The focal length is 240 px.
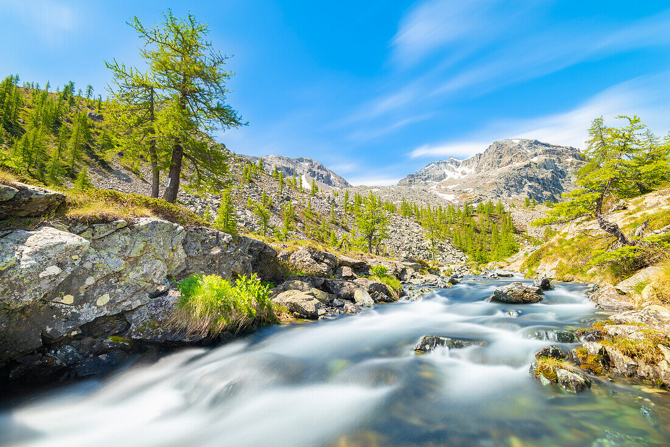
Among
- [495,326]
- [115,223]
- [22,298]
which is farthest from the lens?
[495,326]

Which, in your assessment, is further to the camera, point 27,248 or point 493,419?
point 27,248

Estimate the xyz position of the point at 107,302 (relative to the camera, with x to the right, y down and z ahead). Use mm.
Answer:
(-6149, 2132, 6602)

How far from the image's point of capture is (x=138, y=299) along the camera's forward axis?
7188mm

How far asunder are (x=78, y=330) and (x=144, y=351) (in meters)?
1.54

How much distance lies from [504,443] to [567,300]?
12.4 meters

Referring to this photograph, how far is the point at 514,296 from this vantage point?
42.1ft

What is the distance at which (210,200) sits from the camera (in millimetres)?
59406

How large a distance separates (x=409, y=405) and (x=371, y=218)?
129 ft

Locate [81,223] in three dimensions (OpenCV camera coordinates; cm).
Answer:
(-712, -1, 688)

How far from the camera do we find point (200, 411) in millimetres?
4805

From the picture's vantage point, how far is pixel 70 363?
19.0 ft

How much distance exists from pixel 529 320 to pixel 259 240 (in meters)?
13.8

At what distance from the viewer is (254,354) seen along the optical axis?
7078 millimetres

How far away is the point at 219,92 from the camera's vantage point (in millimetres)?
14750

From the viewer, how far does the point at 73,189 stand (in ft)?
25.6

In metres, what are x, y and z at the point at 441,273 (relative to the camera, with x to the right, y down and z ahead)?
(17.14, 8.06, 39.16)

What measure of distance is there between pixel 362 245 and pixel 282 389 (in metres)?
46.3

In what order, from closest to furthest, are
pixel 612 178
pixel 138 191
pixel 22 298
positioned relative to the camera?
pixel 22 298, pixel 612 178, pixel 138 191

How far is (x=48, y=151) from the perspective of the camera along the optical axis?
4822 cm

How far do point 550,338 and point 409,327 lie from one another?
14.5 feet

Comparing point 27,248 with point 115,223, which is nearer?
point 27,248

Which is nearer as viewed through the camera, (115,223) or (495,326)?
(115,223)
